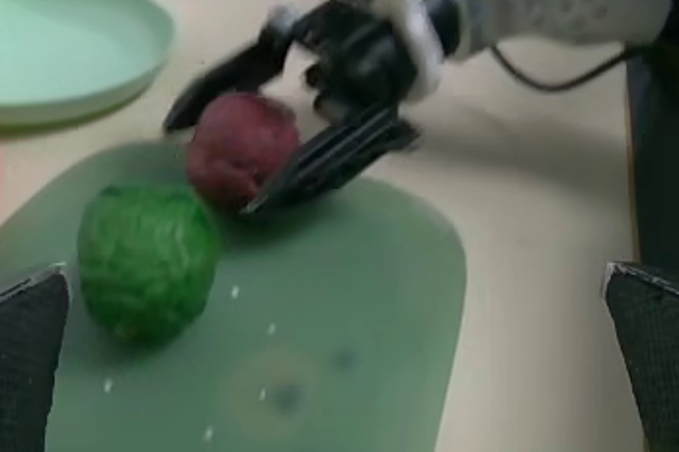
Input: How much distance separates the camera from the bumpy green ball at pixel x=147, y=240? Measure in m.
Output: approximately 0.271 m
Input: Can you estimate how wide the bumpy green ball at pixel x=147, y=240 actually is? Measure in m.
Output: approximately 0.049 m
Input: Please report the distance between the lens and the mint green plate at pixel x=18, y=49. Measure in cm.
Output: approximately 49.6 cm
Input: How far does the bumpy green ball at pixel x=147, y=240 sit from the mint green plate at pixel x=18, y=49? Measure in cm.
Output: approximately 28.0 cm
